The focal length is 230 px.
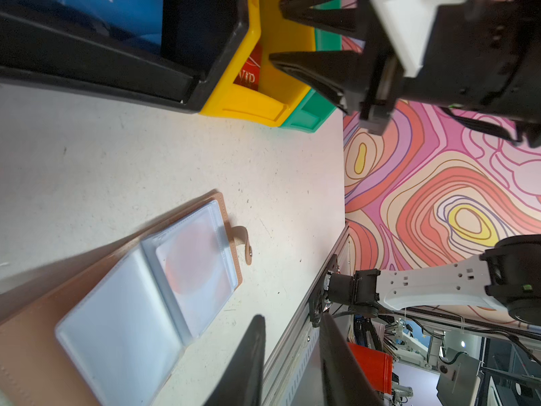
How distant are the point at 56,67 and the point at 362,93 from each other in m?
0.152

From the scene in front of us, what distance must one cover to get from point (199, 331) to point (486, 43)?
27.3cm

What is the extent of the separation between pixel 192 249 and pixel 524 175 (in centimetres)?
79.8

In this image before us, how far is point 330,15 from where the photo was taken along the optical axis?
169 millimetres

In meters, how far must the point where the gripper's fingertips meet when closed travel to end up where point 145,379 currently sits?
0.125

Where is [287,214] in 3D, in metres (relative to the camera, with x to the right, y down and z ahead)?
(0.029, 0.017, 0.367)

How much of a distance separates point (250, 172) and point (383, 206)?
0.601 metres

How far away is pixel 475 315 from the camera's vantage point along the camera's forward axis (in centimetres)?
65.8

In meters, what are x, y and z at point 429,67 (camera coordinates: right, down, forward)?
(0.097, -0.077, 0.128)

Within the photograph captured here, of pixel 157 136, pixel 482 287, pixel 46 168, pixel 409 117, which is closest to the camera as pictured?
pixel 46 168

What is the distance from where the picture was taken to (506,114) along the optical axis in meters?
0.130

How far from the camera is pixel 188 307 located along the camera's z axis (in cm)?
19.3

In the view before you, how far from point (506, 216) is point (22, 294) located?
884 mm

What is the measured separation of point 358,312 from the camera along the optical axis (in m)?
0.478

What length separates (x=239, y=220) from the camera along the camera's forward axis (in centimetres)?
26.2

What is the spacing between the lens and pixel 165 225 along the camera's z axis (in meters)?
0.183

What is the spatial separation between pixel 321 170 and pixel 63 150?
44.7cm

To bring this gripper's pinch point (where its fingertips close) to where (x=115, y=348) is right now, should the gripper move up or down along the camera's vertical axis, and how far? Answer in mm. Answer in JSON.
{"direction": "down", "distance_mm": 27}

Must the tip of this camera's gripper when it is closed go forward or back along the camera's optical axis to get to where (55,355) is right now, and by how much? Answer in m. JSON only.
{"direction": "forward", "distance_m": 0.035}

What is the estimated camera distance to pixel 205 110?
0.171m

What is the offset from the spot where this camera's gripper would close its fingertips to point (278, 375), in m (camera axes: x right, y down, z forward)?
(0.005, 0.201, 0.265)

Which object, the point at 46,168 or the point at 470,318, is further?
the point at 470,318

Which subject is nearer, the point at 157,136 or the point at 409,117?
the point at 157,136

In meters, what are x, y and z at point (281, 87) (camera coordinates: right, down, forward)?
(0.014, -0.119, 0.249)

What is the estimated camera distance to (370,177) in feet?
2.375

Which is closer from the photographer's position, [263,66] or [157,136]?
[157,136]

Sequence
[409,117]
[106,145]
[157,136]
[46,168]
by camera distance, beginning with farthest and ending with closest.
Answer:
[409,117], [157,136], [106,145], [46,168]
